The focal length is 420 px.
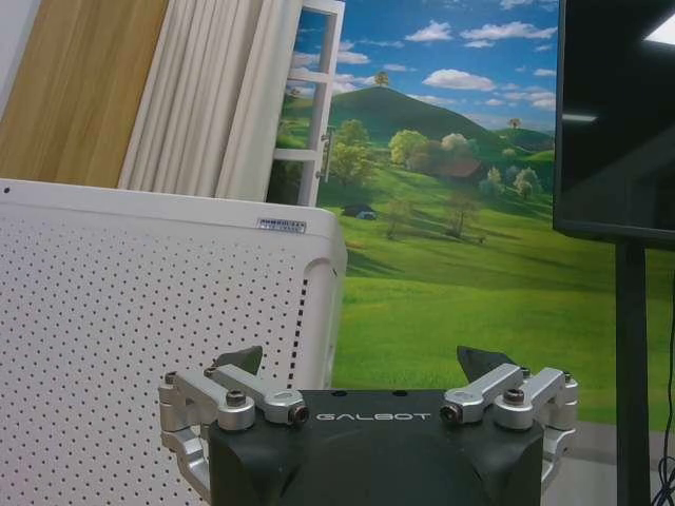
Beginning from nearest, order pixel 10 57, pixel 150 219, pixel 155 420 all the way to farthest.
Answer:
pixel 155 420 < pixel 150 219 < pixel 10 57

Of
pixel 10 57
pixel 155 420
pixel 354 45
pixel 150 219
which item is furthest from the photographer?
pixel 354 45

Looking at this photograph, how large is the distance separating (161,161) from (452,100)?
81.8 centimetres

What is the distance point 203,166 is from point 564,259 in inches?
37.38

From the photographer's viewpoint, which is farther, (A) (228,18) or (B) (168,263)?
(A) (228,18)

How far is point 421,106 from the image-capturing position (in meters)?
1.190

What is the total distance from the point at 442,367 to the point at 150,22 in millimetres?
1187

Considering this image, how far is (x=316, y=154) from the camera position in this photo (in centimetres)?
119.1

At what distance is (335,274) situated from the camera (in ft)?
2.213

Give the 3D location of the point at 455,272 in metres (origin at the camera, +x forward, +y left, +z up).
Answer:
(1.075, -0.297, -0.036)

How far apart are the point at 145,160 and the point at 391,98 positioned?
2.308 ft

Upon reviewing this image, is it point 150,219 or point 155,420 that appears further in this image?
point 150,219

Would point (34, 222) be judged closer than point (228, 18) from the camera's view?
Yes

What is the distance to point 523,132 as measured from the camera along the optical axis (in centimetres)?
114.0

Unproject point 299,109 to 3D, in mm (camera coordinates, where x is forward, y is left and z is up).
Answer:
(1230, 123, 445)

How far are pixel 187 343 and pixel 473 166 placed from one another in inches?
35.05

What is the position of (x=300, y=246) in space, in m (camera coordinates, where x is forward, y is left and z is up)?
(0.577, 0.056, 0.017)

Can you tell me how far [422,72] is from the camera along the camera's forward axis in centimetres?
121.5

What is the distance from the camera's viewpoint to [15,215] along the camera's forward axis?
0.630m

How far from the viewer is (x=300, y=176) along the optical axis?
118.1 centimetres

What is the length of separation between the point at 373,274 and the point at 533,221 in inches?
17.29

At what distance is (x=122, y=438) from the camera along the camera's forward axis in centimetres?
53.9

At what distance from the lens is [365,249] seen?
3.653ft
